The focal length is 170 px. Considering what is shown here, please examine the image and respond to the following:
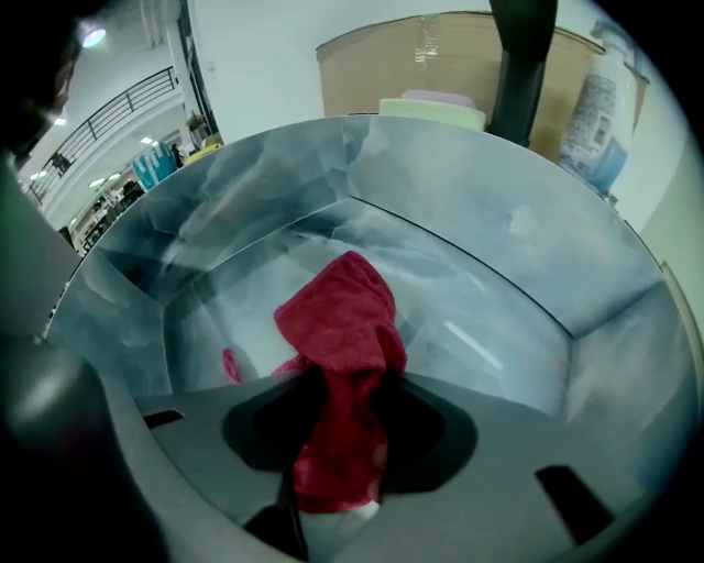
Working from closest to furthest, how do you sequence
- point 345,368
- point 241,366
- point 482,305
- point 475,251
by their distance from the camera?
point 345,368
point 241,366
point 482,305
point 475,251

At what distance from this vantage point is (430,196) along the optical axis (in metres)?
0.17

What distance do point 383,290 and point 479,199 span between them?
0.445 ft

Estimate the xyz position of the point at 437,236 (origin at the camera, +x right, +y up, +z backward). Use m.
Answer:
(0.111, 0.064, -0.201)

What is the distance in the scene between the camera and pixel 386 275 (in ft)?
0.55

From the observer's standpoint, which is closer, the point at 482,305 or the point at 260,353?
the point at 260,353

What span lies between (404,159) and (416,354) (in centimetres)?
20.6

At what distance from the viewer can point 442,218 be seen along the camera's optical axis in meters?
0.18

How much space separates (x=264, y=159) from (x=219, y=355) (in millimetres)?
212

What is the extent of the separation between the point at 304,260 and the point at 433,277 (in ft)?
0.47

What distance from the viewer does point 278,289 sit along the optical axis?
0.519 feet

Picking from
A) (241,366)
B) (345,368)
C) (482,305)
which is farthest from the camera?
(482,305)

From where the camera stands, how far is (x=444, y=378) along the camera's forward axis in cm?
10.7

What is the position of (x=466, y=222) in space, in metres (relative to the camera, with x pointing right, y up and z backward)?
(0.127, 0.069, -0.157)

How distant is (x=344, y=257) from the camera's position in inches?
6.76

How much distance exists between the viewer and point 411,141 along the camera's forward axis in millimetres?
140

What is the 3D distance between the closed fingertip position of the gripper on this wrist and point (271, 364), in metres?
0.06

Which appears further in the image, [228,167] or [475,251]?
[475,251]

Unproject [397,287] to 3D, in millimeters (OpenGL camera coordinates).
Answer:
(43, -3, -158)

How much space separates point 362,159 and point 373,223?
95 mm

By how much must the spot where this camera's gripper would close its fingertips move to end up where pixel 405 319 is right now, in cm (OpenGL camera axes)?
(5.2, 2.3, -3.1)

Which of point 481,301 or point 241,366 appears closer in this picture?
point 241,366

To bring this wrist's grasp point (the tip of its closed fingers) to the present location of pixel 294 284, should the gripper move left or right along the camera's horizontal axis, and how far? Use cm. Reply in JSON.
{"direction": "left", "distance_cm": 5.3}

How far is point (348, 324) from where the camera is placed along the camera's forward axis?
107mm

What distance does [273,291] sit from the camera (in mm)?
157

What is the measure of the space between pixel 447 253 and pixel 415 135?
0.14m

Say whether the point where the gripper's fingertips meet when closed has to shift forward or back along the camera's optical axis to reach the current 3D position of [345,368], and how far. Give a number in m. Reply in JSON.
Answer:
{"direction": "back", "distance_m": 0.018}
